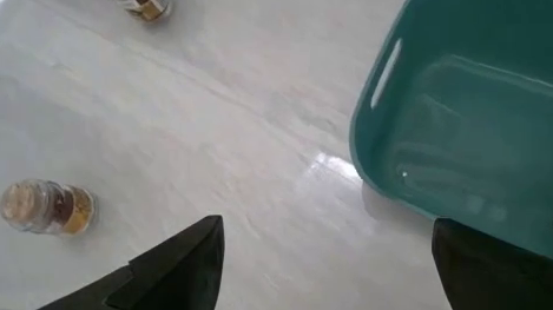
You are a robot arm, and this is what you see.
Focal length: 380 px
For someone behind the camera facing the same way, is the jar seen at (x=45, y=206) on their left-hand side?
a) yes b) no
a) yes

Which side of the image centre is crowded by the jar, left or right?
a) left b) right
a) left

